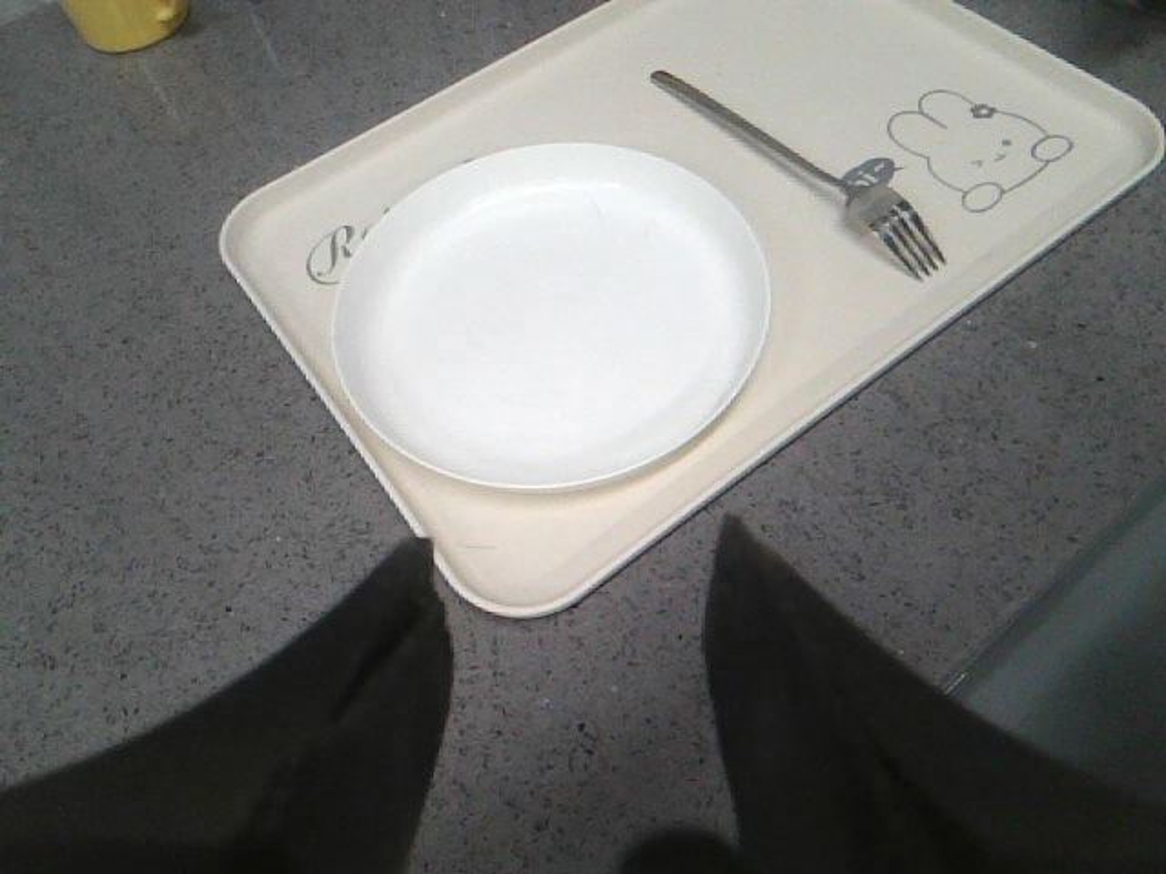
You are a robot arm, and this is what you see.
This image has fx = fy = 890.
Splitting the image down the middle, would the right piece hold less or more of the fork at (877,208) than the left piece? more
Relative to the fork at (877,208), is the camera's pointing error a rightward one? no
